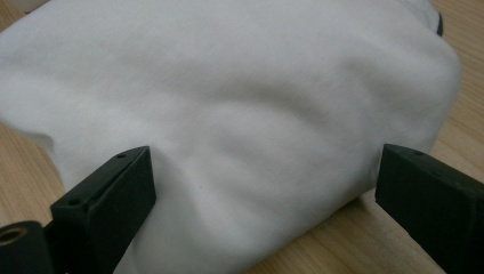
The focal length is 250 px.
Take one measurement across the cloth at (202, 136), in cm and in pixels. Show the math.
Real span ≈ 14.5 cm
Endpoints: (27, 136), (435, 136)
Span in the image = 435 - 27 = 408 px
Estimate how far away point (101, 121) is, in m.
0.084
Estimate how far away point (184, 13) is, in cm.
9.2
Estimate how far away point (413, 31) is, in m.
0.082
